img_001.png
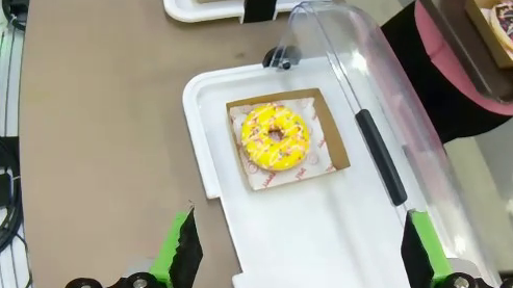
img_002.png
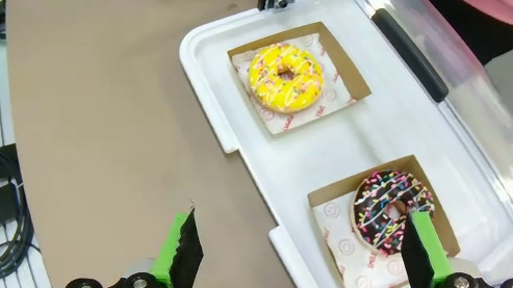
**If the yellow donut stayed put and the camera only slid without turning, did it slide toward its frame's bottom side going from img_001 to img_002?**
yes

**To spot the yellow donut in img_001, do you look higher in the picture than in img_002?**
no

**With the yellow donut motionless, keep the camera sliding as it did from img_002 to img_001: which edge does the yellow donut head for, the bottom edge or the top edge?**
the bottom edge

